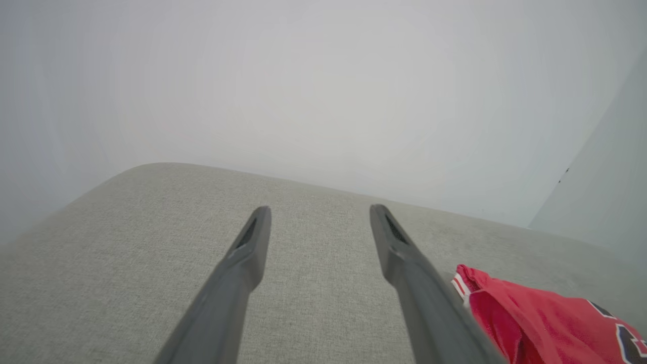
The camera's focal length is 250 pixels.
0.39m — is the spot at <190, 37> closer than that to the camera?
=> no
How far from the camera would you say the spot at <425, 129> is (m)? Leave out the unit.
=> 0.607
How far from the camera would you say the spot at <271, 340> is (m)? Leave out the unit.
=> 0.202
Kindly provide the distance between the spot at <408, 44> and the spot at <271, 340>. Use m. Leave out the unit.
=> 0.558
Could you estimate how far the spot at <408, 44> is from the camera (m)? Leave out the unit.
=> 0.512
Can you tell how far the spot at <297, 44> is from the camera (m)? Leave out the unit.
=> 0.502
